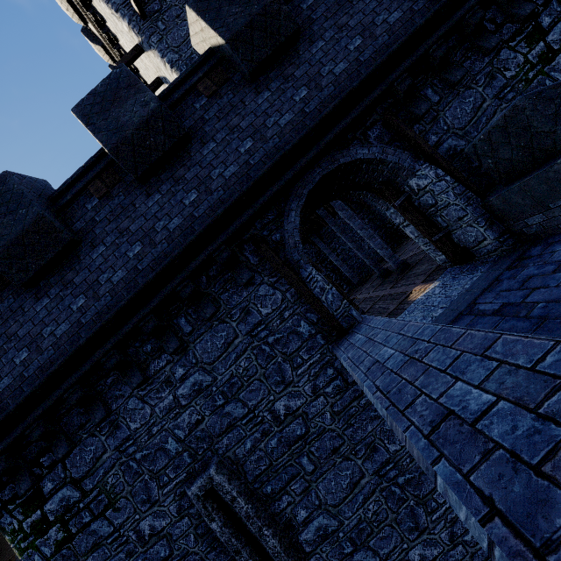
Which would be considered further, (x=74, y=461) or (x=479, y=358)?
(x=74, y=461)

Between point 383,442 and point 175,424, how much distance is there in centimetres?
407

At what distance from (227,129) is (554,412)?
6.12 meters

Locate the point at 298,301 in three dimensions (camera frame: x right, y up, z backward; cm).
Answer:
(36, -42, -569)

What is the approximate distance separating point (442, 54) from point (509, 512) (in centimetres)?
748

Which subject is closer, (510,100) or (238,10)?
(238,10)

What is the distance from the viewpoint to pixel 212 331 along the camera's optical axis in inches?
226

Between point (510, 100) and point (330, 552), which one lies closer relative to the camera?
point (330, 552)

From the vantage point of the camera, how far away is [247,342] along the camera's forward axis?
568 centimetres

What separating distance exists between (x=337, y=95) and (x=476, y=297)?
15.2ft

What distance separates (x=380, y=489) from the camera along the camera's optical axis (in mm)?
5258

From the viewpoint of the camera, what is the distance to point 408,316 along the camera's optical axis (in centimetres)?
691

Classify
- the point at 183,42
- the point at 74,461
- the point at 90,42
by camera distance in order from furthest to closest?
the point at 90,42 → the point at 183,42 → the point at 74,461

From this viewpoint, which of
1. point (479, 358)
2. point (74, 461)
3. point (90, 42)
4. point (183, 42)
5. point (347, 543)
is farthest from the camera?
point (90, 42)

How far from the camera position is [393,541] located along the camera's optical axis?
16.9 ft

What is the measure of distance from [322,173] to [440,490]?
5.53 m

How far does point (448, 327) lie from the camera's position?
243 cm

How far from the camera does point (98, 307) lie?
17.9ft

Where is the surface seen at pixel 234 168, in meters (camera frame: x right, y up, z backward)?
(-0.91, 2.20, -5.53)

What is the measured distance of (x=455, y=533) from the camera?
5.11m

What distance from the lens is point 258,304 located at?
573 cm

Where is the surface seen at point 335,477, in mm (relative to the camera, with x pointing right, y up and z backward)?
(1041, -3741, -5332)

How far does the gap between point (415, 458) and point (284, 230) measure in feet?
15.4
